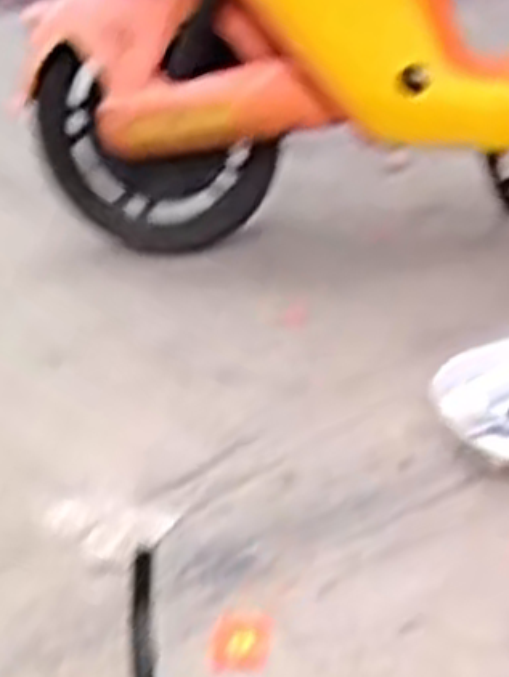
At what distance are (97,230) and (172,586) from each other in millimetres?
827

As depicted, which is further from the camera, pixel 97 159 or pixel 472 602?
pixel 97 159

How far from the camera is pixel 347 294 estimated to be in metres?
1.672

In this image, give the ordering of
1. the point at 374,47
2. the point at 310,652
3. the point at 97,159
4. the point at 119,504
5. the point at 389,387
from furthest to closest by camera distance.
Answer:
the point at 97,159 > the point at 374,47 > the point at 389,387 > the point at 119,504 > the point at 310,652

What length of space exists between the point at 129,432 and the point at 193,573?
0.772 ft

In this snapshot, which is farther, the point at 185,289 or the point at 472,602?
the point at 185,289

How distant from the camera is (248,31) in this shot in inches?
67.35

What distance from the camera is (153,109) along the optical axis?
176.3 cm

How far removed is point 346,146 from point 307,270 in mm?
454

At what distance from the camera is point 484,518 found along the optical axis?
47.59 inches

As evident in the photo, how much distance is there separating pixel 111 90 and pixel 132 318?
1.068 feet

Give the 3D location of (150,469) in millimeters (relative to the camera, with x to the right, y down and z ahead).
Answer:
(-116, 146, 1358)

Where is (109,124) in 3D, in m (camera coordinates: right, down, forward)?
(-0.205, -0.304, 1.807)

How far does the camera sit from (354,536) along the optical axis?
1224 mm

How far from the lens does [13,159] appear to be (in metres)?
2.086

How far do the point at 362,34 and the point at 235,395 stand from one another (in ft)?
1.757

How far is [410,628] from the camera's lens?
3.597 ft

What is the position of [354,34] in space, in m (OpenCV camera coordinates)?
(0.135, -0.404, 1.676)

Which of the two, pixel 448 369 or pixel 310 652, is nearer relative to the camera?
pixel 310 652

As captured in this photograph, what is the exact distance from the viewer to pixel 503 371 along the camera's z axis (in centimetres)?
142.5

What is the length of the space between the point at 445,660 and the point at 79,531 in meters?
0.416

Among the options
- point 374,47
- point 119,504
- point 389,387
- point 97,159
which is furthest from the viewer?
point 97,159

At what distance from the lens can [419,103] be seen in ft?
5.557
